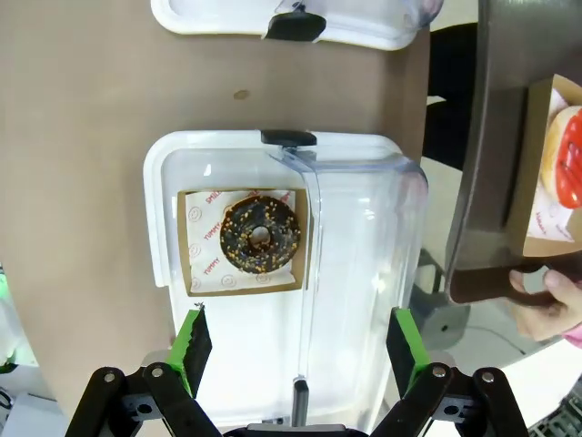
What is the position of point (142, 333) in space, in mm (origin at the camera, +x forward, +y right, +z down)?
(419, -212, 153)

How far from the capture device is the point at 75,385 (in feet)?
1.404

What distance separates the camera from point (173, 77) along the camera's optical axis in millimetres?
324

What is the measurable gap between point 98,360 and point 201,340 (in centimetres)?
42.4

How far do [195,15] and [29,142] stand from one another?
250 mm

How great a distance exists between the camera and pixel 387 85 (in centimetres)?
37.7

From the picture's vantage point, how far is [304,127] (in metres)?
0.374

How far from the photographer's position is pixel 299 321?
0.459m

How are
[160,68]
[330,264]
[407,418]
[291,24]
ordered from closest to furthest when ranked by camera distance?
[407,418] < [291,24] < [160,68] < [330,264]

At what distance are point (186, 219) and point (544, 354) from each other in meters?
1.073

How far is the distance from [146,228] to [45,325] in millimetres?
243

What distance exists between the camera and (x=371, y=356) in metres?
0.492

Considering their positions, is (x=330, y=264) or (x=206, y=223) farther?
(x=330, y=264)

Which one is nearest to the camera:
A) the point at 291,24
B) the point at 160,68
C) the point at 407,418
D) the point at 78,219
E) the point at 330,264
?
the point at 407,418

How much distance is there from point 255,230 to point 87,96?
0.834 ft

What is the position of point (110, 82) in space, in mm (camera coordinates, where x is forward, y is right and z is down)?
(308, -203, -161)

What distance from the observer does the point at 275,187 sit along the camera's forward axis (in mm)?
370

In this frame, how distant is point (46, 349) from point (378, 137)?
578 millimetres

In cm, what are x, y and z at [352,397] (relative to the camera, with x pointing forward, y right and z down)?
(52.4, 10.8, 30.3)

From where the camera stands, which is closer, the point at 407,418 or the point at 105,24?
the point at 407,418

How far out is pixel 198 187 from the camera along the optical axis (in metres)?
0.359

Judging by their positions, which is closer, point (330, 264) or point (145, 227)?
point (145, 227)

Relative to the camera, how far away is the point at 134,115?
32.8 centimetres
